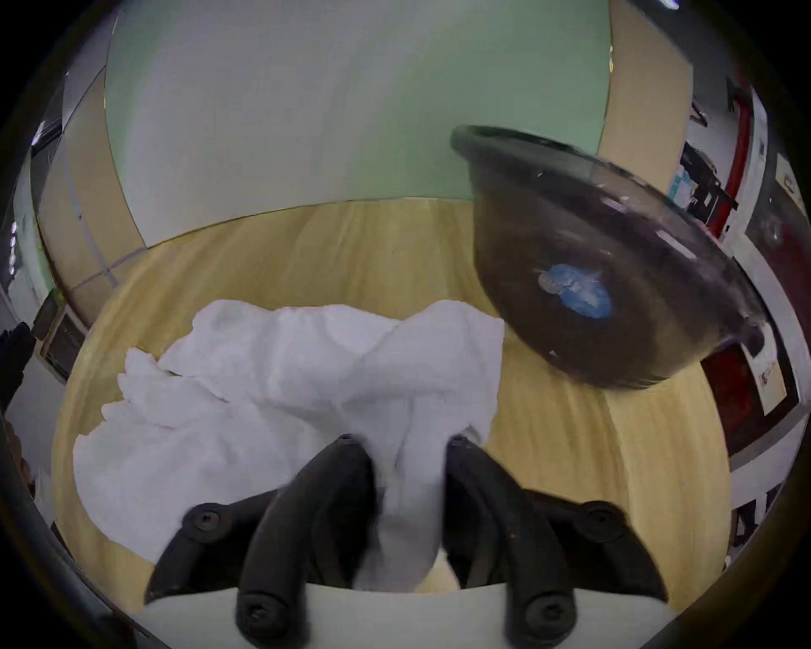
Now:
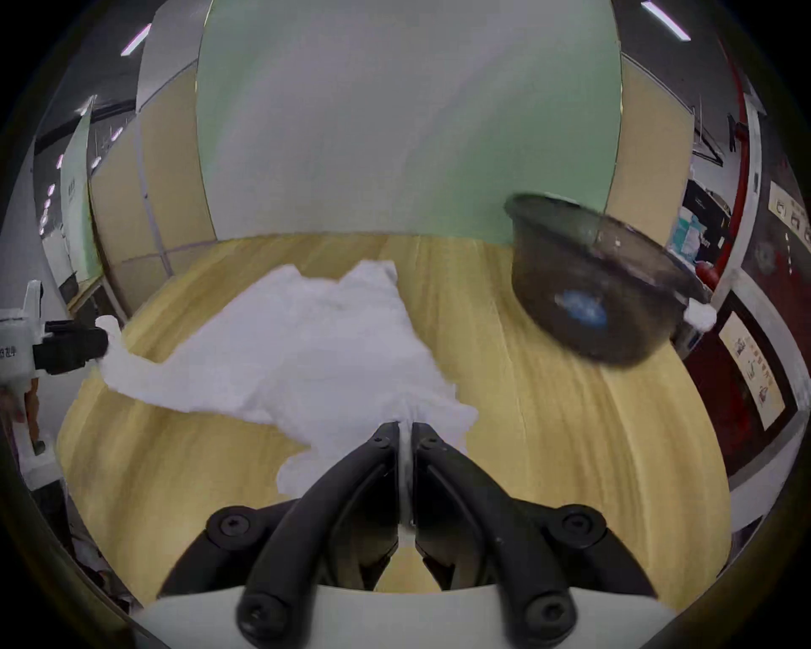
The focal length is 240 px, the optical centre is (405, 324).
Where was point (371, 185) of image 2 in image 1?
[287, 150]
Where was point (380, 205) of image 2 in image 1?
[301, 171]
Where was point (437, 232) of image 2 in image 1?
[374, 194]
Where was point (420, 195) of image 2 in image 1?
[346, 152]
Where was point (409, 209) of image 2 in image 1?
[335, 171]
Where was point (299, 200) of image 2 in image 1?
[213, 184]
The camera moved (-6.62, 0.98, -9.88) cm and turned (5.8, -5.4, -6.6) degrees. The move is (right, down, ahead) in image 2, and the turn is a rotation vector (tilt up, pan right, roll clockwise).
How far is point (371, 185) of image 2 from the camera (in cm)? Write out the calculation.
Match in image 1: (287, 150)
Lens distortion: too large to triangulate
Depth by eye ≈ 46.1 cm
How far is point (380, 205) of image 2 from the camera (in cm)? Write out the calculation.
Match in image 1: (301, 171)
Lens distortion: too large to triangulate
Depth by eye ≈ 49.1 cm
